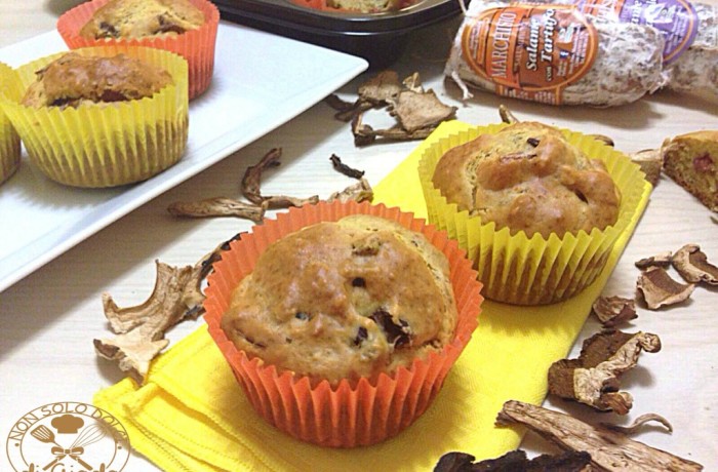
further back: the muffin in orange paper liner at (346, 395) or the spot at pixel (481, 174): the spot at pixel (481, 174)
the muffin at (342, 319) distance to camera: 27.3cm
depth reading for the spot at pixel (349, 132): 43.2cm
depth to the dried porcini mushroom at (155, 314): 32.0cm
